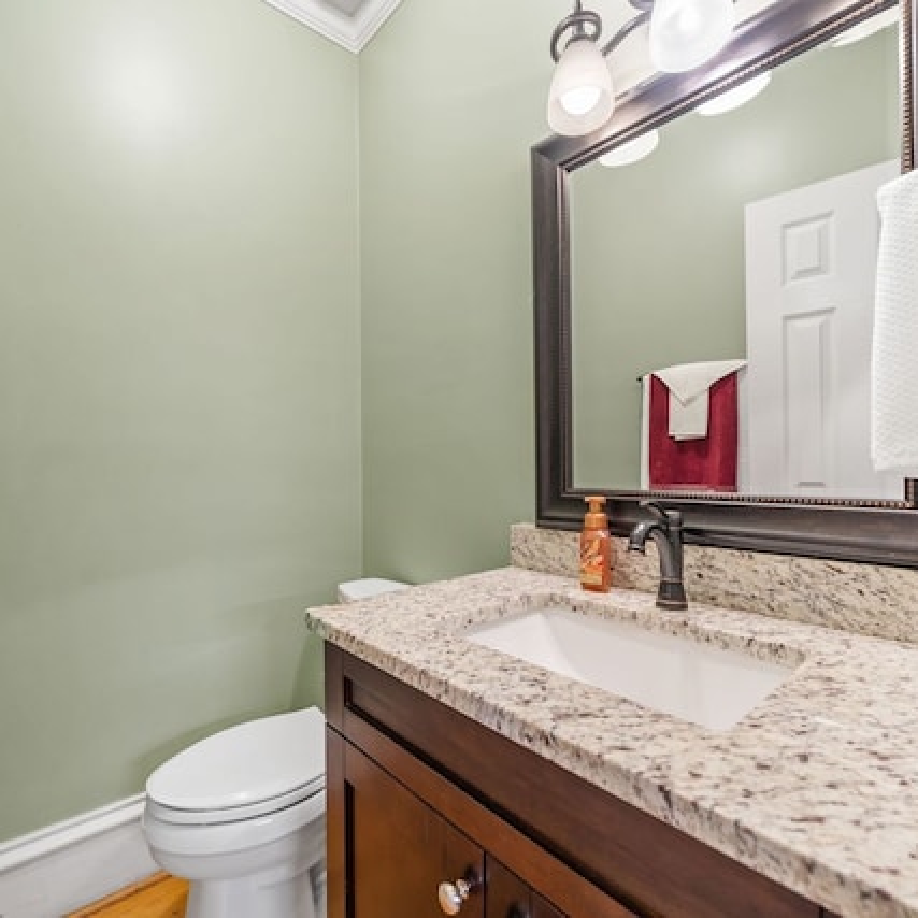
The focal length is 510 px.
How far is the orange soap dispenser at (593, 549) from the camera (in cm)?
99.5
